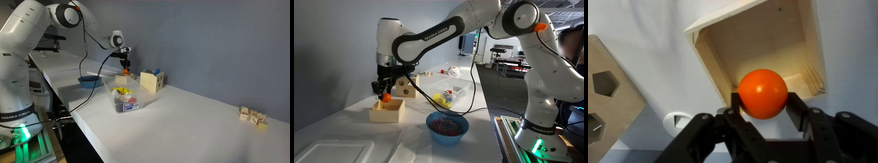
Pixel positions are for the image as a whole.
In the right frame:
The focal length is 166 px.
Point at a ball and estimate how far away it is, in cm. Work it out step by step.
Pixel: (762, 93)
Endpoints: (757, 69), (769, 118)
Apparent span = sqrt((769 - 757)**2 + (118 - 69)**2) = 50 px
True span ~ 4.9 cm
Depth = focal length * true span / apparent span = 166 * 4.9 / 50 = 16.3 cm
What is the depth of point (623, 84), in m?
0.276
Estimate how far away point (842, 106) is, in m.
0.281
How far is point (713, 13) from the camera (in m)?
0.212
